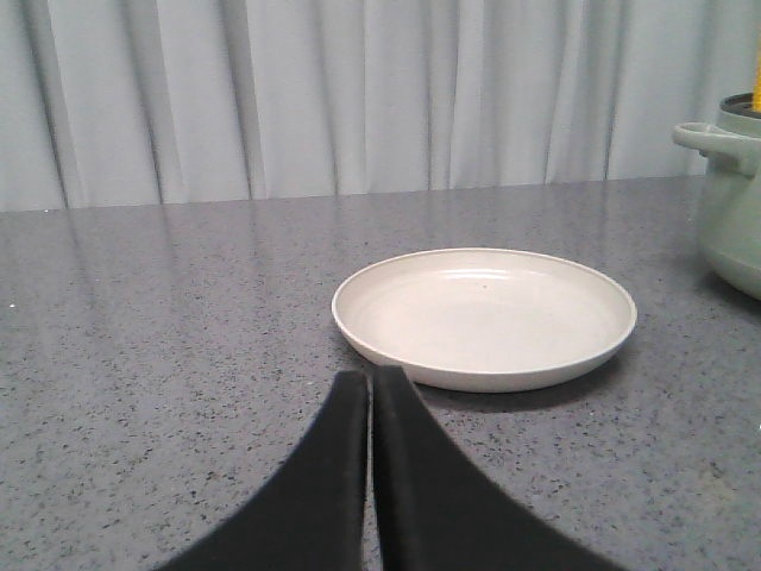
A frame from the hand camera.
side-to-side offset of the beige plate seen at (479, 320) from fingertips right 84mm
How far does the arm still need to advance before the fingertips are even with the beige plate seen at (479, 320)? about 267mm
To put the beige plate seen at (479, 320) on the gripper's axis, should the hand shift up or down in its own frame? down
